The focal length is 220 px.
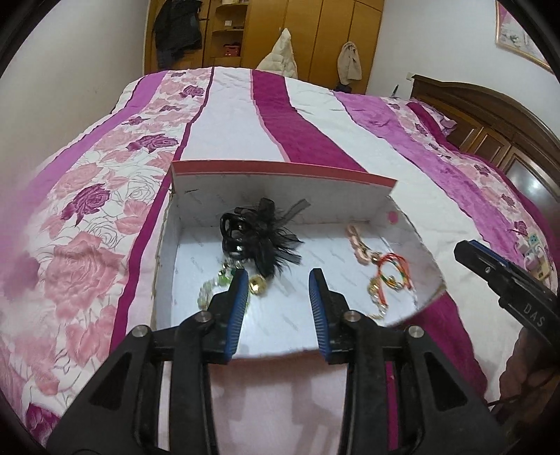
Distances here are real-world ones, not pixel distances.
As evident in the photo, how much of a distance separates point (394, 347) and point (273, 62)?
2471mm

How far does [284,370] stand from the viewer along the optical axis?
142 millimetres

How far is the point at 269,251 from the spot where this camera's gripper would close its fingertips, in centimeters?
6.9

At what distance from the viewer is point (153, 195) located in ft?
0.853

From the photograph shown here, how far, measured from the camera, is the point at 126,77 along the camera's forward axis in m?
1.624

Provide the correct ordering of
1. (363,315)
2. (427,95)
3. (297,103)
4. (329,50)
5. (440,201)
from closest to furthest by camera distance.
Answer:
(363,315) → (440,201) → (297,103) → (427,95) → (329,50)

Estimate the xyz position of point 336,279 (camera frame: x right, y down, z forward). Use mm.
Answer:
(64, 60, 219)

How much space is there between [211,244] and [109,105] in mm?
2456

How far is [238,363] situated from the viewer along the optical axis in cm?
14.1

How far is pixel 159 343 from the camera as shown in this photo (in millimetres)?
63

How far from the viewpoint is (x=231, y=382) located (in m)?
0.129

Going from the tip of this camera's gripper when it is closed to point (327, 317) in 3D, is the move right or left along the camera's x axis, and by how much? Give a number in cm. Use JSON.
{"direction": "right", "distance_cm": 2.1}

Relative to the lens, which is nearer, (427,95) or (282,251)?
(282,251)

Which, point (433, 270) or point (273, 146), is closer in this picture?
point (433, 270)

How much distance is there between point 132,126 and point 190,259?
518mm

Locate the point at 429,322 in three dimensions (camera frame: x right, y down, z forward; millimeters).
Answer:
(181, 117, 185)

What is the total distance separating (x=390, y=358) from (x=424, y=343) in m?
0.015

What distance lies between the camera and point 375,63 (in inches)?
74.83

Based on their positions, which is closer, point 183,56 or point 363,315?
point 363,315

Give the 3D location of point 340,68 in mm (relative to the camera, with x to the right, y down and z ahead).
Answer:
(747, -1804, 1957)

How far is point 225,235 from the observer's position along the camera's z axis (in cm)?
20.3

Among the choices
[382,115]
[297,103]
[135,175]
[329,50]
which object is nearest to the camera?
[135,175]

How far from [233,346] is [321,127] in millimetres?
711

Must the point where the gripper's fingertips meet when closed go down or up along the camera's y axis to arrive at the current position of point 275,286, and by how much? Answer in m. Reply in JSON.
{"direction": "down", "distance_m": 0.027}

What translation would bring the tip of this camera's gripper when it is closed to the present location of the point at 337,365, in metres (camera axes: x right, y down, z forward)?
(0.052, 0.087, 0.018)

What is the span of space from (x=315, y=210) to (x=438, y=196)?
0.402 m

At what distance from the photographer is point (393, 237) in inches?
10.40
